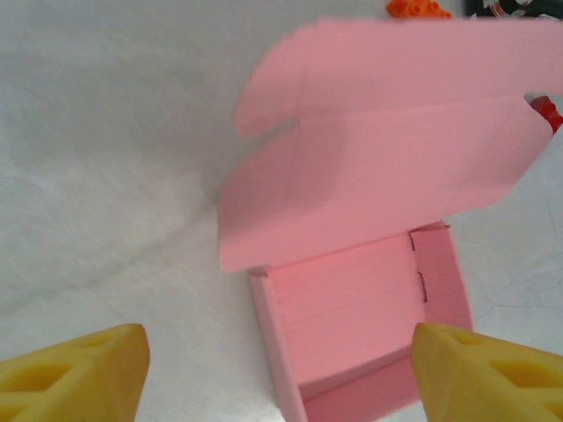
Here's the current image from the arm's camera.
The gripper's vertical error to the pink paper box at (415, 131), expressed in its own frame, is 3.3 cm up.
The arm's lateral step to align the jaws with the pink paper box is 7.0 cm to the right.
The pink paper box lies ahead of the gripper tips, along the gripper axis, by 10.6 cm.
